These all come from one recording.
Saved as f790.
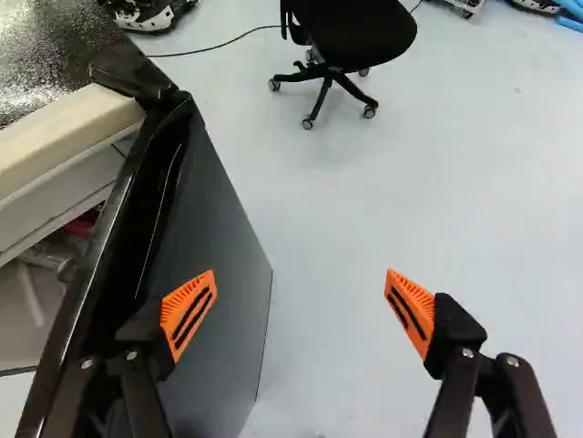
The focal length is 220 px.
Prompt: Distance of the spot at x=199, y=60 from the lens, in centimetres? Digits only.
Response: 146.3

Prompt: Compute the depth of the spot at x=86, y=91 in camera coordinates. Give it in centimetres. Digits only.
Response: 19.1

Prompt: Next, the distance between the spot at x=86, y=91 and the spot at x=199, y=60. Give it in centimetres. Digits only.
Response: 170.7

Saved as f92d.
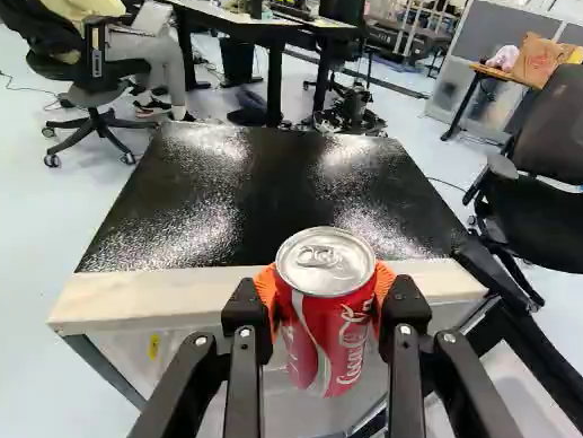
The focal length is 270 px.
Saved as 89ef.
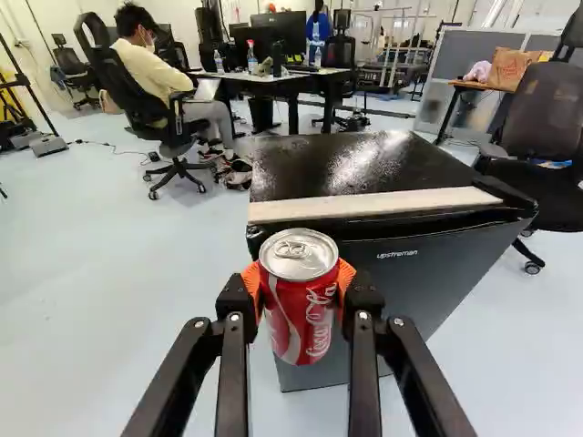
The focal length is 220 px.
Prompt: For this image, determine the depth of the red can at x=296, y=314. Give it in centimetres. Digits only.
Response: 15.8

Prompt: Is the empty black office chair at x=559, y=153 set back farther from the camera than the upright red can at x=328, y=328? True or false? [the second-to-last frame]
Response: True

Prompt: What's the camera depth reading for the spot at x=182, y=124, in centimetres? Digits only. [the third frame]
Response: 156.9

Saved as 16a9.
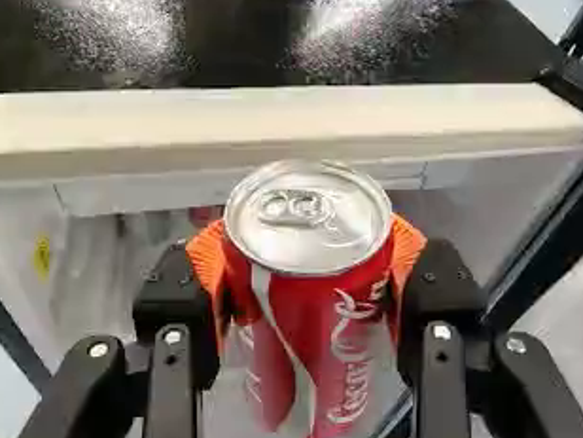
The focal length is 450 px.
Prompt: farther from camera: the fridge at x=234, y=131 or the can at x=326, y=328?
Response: fridge

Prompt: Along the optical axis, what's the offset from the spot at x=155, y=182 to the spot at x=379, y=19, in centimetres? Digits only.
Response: 9.7

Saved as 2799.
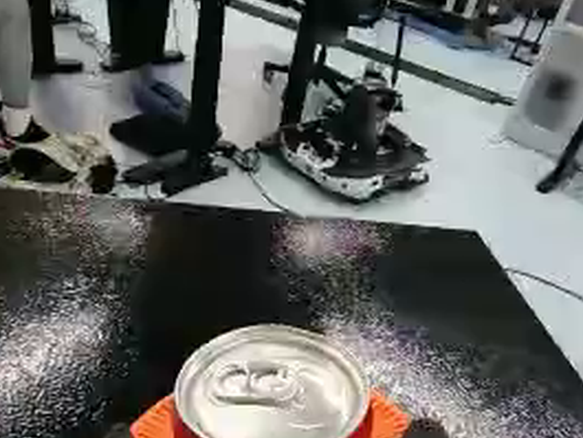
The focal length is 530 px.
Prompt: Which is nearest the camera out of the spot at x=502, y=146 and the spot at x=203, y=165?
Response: spot at x=203, y=165

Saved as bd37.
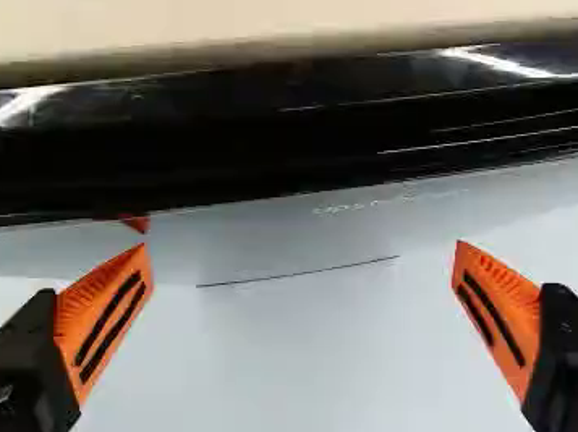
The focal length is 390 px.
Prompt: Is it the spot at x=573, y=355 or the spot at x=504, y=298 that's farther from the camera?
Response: spot at x=504, y=298

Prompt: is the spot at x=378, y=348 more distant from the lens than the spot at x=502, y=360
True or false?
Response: True

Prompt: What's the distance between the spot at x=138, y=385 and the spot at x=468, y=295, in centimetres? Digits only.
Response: 82.7

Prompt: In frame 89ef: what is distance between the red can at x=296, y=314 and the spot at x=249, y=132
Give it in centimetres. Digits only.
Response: 358.5

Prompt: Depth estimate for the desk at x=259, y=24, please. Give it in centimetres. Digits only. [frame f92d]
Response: 157.2

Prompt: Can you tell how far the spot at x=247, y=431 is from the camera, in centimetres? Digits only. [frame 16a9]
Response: 80.8

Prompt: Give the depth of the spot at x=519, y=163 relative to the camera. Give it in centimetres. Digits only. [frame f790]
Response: 118.8

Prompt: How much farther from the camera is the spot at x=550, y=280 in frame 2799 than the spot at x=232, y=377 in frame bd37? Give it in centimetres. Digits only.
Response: 125.4

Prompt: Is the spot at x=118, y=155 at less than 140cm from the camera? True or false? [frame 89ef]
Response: False

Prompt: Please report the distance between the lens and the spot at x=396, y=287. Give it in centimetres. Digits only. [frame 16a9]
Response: 14.8

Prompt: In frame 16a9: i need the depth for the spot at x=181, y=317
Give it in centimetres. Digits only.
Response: 13.6

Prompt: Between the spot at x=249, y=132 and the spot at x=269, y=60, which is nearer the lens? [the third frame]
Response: spot at x=269, y=60

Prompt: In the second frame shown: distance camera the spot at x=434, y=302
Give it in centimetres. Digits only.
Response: 27.7

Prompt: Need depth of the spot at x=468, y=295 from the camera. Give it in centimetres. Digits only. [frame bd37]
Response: 16.9

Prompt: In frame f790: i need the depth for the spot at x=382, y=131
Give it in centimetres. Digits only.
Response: 125.1

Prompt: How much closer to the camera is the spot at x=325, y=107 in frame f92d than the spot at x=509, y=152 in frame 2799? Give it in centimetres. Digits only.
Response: 55.2

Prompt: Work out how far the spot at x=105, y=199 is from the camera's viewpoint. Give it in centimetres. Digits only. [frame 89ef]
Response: 186.2

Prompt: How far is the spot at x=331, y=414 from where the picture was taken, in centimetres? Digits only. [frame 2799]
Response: 13.1

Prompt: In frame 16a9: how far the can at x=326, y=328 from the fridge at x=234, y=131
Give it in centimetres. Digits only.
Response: 13.2

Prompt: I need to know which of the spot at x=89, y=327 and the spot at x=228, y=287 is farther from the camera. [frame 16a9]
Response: spot at x=89, y=327

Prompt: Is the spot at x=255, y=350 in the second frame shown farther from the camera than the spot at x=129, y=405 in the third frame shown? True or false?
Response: False

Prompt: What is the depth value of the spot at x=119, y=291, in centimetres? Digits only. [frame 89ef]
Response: 115.1

